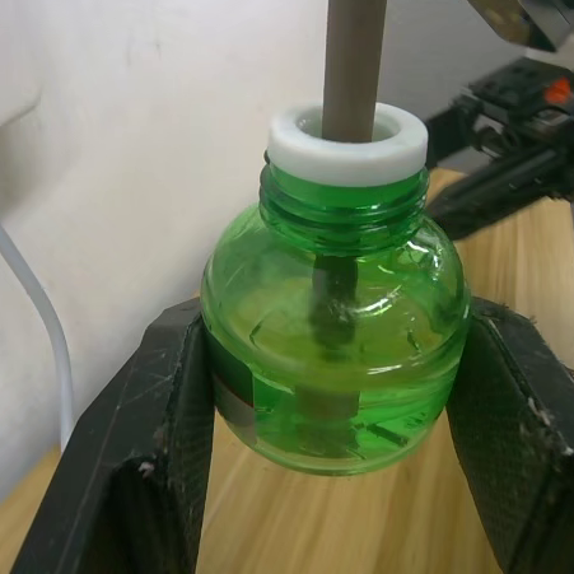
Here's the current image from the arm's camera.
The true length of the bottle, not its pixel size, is 2.3 inches.
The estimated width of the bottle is 1.6 inches.
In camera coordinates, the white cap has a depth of 2.5 inches.
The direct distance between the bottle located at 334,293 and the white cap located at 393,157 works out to 0.8 inches.
